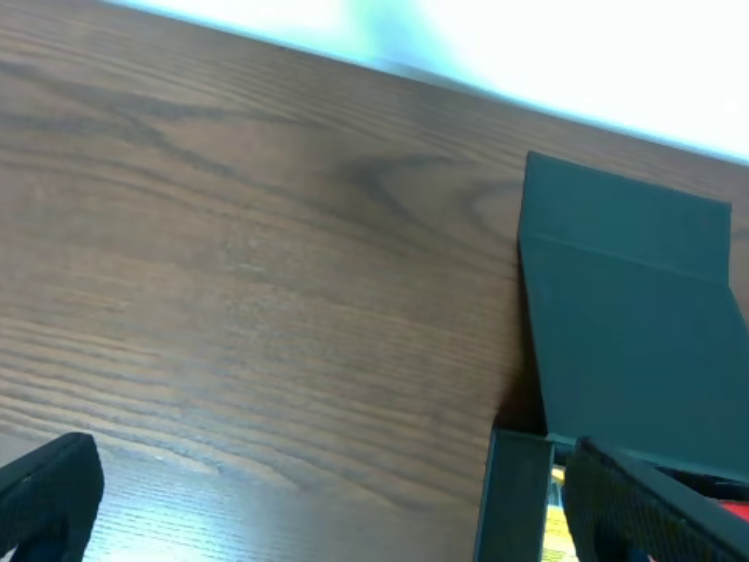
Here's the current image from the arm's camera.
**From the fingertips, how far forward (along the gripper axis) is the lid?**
9.0 inches

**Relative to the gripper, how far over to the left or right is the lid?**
right: 9.4 inches

